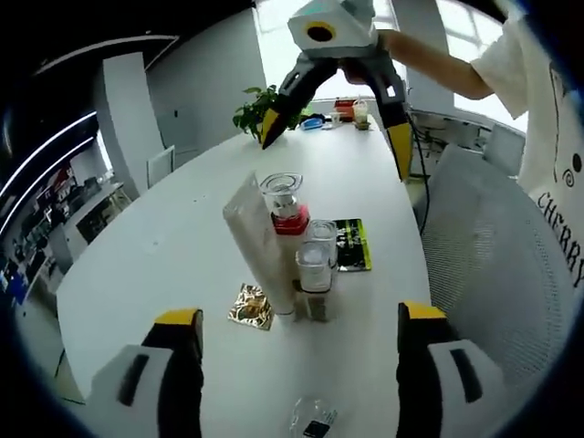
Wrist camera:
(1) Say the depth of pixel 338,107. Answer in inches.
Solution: 50.4in
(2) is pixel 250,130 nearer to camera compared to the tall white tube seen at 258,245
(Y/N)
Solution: N
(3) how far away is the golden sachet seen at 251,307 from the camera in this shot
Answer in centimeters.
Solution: 24.8cm
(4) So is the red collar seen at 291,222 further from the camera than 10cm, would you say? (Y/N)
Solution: Y
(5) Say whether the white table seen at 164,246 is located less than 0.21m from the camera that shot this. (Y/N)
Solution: N
